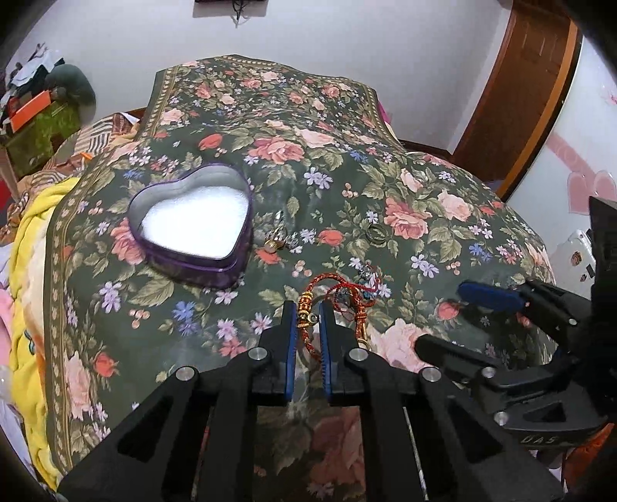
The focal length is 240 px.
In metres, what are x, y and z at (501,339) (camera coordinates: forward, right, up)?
(0.141, 0.163, -0.077)

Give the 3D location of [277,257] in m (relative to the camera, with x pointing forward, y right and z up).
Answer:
(0.182, -0.025, -0.007)

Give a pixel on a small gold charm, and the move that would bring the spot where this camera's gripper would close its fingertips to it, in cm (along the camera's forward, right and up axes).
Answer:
(272, 245), offset (5.5, -2.9, 3.8)

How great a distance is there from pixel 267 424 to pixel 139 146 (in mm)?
315

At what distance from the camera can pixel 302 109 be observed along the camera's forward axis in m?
0.555

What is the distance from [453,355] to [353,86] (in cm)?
86.9

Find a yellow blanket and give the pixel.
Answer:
[27, 270]

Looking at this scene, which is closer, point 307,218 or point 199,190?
point 199,190

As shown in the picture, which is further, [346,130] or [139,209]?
[346,130]

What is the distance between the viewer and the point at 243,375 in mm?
68

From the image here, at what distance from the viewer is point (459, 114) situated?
1.612m

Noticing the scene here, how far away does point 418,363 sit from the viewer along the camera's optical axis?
0.144m

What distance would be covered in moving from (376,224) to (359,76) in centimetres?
155.4

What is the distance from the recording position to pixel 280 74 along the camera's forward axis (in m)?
0.601

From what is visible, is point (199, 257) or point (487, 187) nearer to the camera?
point (199, 257)

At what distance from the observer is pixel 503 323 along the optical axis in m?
0.149

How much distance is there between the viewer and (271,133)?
259mm

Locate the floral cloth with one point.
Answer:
(347, 135)

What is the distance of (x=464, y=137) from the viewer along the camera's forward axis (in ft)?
5.497

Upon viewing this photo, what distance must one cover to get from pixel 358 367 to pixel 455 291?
0.508ft

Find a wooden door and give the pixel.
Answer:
(521, 89)

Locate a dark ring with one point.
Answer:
(377,233)

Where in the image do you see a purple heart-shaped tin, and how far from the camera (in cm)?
[193, 226], 15.2 cm
